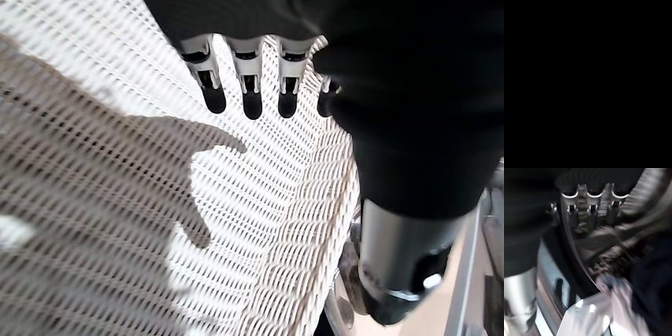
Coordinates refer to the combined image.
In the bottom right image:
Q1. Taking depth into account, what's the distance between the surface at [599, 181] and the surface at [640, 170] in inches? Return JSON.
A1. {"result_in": 0.8}

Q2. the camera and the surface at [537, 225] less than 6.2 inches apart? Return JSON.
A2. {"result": true}

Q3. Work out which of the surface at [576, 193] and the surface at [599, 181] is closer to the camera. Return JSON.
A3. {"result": "surface at [599, 181]"}

